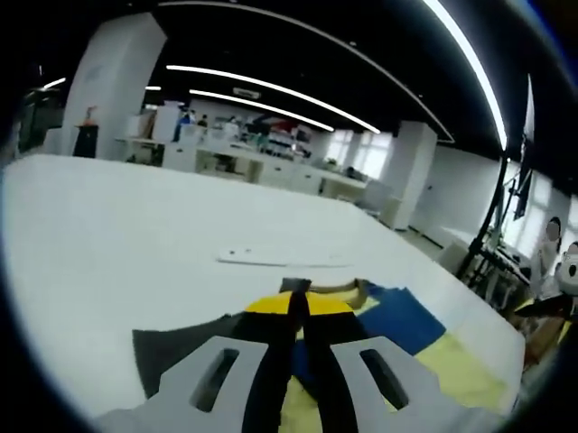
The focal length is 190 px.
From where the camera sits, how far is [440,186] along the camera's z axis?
3795 mm

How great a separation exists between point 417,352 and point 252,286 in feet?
0.921

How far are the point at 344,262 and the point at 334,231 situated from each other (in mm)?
186

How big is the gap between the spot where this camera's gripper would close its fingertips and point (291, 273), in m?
0.211

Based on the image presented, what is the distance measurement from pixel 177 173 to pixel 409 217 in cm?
465.3

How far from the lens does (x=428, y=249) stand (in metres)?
3.283

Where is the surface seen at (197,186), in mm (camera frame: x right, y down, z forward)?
(-358, -94, 621)

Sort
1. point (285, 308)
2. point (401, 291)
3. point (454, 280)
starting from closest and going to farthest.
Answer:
point (285, 308)
point (401, 291)
point (454, 280)

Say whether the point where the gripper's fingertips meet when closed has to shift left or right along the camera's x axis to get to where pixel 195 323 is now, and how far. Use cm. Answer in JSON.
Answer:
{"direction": "left", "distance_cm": 11.4}

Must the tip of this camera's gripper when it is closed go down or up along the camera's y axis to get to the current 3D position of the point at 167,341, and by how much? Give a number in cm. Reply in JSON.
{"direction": "down", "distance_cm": 8.5}

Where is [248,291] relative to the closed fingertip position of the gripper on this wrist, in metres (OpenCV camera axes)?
(-0.067, 0.065, 0.130)

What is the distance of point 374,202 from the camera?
2.259 m

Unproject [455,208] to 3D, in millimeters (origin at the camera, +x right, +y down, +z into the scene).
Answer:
(3719, -80, 3357)

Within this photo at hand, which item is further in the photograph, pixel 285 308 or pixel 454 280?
pixel 454 280

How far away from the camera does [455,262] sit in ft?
4.766

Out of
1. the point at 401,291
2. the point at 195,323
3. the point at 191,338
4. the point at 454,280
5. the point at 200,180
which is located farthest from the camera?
the point at 200,180

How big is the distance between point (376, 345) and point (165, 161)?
88.52 inches

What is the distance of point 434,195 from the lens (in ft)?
12.852

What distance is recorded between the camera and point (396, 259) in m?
0.513

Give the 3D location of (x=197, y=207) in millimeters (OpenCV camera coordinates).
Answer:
(-262, -11, 458)

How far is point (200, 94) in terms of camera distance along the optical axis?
477.5 centimetres

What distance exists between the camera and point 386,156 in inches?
185.19

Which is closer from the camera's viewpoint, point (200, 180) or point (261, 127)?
point (200, 180)

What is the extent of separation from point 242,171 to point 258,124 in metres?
1.866

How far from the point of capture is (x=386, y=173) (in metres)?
4.323

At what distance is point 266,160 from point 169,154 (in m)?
1.137

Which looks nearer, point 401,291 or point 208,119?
point 401,291
